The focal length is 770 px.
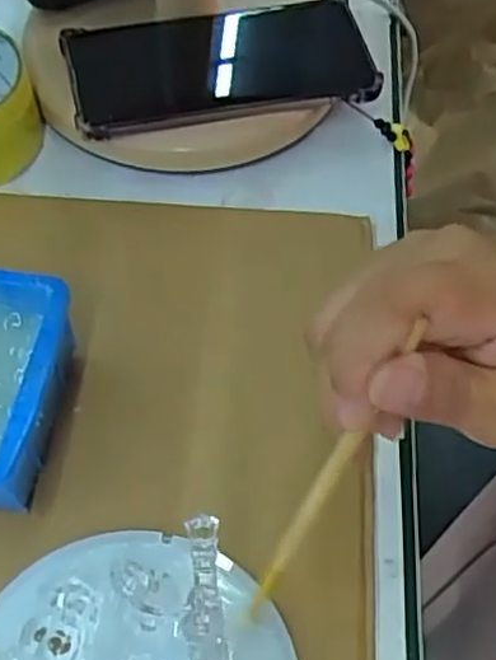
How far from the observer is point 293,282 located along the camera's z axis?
414 mm

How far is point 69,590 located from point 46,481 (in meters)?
0.061

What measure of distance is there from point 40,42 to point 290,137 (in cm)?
16.1

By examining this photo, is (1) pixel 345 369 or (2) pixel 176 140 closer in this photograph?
(1) pixel 345 369

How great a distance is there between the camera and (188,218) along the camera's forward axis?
42.2 centimetres

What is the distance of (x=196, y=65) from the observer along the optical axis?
1.826 feet

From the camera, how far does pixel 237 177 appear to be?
1.445ft

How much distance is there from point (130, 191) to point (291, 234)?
0.302 feet

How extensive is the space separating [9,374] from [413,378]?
18.8 cm

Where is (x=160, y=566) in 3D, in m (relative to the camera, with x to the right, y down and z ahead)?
(-0.035, 0.095, 0.301)

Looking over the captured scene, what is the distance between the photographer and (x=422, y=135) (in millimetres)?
974

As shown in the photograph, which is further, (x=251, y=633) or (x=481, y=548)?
(x=481, y=548)

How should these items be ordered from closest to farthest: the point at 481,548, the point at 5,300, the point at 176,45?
1. the point at 5,300
2. the point at 481,548
3. the point at 176,45

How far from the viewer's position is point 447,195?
95.3 cm

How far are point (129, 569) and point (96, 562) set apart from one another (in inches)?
0.55

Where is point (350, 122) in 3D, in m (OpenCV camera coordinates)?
(0.057, -0.115, 0.449)

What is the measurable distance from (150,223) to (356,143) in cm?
12.6

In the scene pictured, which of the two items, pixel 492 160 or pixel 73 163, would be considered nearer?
pixel 73 163

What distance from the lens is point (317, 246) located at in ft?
1.362

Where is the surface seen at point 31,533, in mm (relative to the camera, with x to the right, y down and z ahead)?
(-94, 88, 326)

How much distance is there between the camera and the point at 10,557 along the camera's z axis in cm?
32.0

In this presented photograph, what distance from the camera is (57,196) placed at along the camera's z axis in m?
0.428

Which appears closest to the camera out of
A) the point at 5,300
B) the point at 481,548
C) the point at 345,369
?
the point at 345,369
